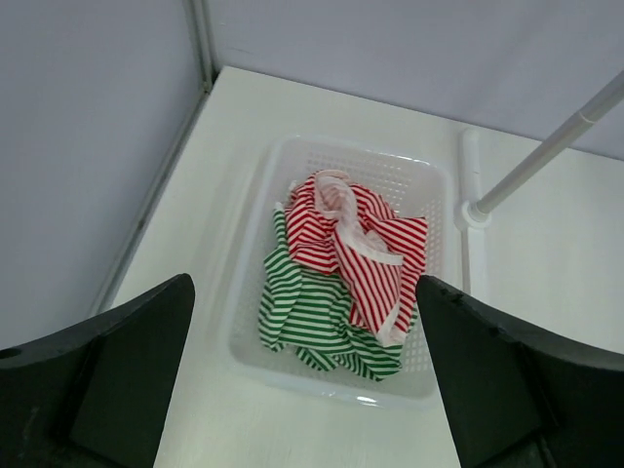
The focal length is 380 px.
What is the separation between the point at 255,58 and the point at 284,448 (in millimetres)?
649

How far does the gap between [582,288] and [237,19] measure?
0.725 m

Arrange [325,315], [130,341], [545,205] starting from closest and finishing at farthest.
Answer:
[130,341], [325,315], [545,205]

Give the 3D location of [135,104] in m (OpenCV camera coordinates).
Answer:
(-0.254, -0.189, 0.538)

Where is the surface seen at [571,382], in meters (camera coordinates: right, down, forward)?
(0.044, 0.025, 0.064)

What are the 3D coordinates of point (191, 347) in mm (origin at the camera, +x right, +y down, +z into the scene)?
(-162, 146, 504)

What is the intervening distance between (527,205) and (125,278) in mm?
670

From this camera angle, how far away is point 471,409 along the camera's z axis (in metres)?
0.103

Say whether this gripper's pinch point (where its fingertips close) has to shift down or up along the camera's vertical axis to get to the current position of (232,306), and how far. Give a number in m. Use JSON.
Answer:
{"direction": "down", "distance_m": 0.059}

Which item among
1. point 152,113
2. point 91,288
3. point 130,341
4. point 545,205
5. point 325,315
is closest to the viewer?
point 130,341

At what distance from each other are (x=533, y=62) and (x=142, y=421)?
72.4 cm

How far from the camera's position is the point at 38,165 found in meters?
0.386

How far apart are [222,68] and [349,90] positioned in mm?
251

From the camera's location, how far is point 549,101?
0.664 meters

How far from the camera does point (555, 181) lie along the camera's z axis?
2.295 ft

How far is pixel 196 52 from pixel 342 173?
14.42 inches

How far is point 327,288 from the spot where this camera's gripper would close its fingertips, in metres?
0.332

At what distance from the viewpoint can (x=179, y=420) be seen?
0.465 meters

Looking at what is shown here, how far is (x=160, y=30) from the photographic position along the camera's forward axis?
557 mm

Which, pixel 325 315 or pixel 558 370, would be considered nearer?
pixel 558 370

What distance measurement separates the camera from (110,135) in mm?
499

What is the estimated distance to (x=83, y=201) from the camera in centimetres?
47.4

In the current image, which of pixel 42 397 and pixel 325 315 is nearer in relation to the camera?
pixel 42 397

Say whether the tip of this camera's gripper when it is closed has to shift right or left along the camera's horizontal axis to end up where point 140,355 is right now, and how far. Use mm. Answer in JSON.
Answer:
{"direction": "left", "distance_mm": 45}

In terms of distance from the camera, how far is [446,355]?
0.399ft

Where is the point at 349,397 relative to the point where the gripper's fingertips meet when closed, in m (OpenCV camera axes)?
(0.040, 0.151, 0.255)

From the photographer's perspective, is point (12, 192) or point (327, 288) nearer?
point (12, 192)
